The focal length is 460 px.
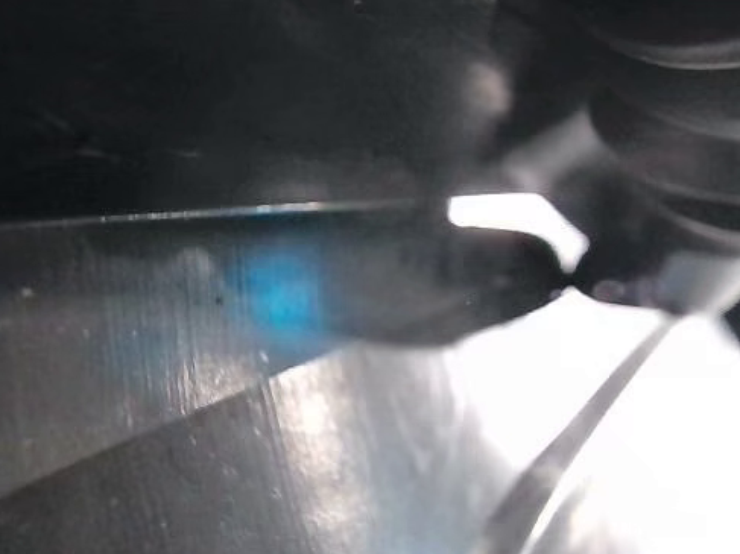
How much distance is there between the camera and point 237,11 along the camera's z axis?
78 mm

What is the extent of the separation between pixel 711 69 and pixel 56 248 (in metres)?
0.088

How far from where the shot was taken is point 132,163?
0.071m

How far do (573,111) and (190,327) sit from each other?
7.5 centimetres

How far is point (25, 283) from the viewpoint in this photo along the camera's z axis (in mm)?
64

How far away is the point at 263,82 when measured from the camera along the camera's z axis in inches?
3.34

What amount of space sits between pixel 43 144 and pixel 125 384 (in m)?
0.034

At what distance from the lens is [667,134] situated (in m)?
0.069

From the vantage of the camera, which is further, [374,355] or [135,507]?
[374,355]

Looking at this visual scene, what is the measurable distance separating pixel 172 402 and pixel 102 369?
0.011 m

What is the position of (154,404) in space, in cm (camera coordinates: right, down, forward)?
(-3.2, 1.9, 6.8)

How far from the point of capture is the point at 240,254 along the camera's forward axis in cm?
8.2

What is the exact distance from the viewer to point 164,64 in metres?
0.078

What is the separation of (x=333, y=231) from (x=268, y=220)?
0.044 ft

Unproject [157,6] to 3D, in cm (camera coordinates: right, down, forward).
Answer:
(-3.1, -4.0, 7.3)

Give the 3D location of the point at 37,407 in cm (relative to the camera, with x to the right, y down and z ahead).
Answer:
(-4.3, 1.7, 6.0)

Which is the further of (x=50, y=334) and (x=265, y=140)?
(x=265, y=140)

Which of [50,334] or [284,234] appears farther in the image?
[284,234]

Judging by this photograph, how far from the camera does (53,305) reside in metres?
0.065

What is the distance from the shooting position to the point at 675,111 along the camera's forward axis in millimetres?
65
